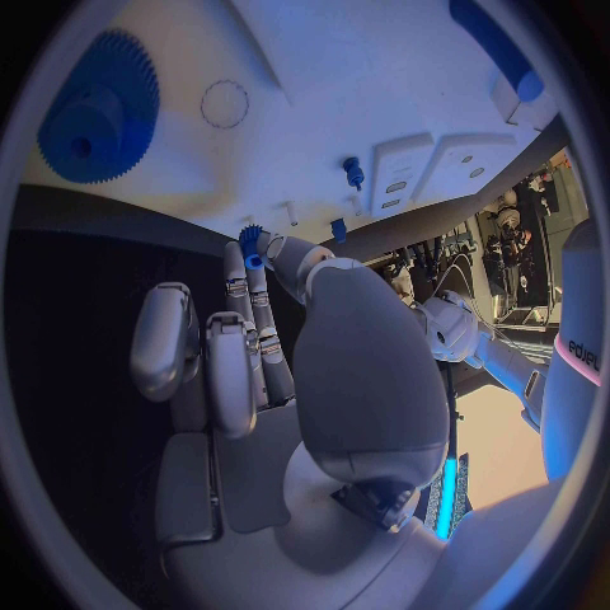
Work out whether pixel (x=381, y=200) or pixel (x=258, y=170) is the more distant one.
pixel (x=381, y=200)
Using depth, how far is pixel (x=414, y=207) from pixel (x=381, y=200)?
approx. 108mm
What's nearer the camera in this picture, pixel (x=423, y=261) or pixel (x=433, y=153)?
pixel (x=433, y=153)
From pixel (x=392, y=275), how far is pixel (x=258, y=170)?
approx. 1628mm
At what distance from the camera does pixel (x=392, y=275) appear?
approx. 1461mm
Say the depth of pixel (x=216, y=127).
approx. 65mm
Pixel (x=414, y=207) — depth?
approx. 225mm
